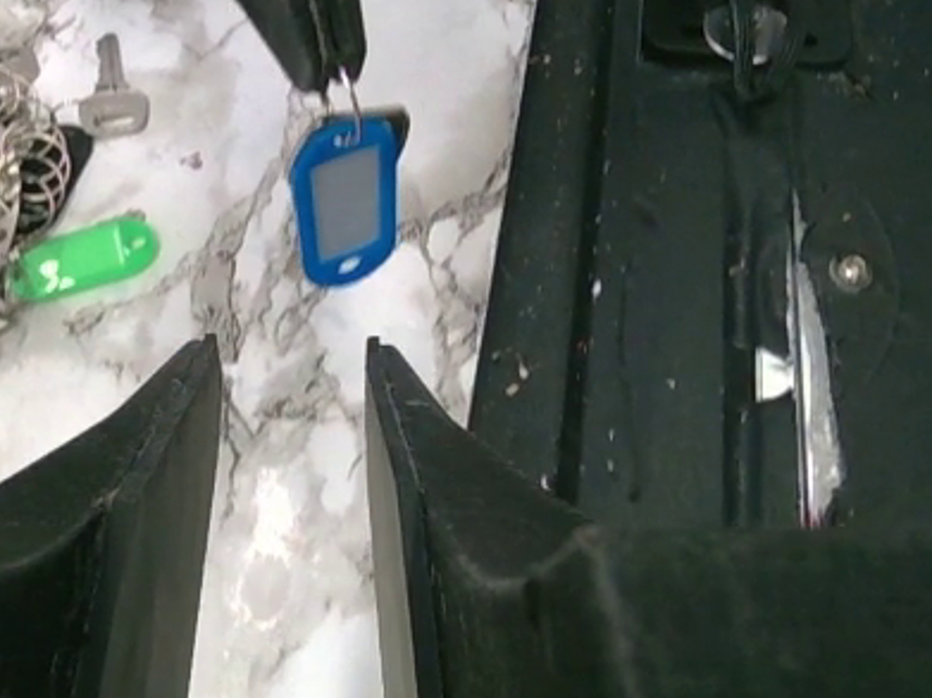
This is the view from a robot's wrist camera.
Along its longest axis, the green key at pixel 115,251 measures 0.048 m.
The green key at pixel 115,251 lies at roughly 0.303 m from the camera.
